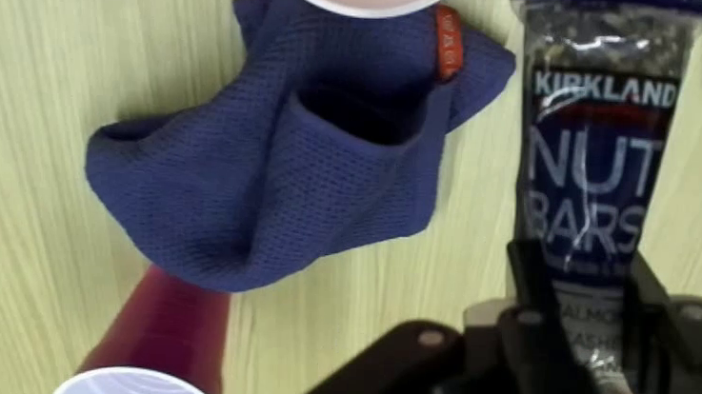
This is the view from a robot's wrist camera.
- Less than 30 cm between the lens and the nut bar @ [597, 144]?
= Yes.
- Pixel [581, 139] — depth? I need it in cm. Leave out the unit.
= 13.9
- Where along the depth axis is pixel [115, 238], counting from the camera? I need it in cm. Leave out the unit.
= 48.8
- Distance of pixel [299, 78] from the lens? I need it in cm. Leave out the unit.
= 34.9
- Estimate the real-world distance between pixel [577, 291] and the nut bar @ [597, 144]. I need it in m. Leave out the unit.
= 0.033
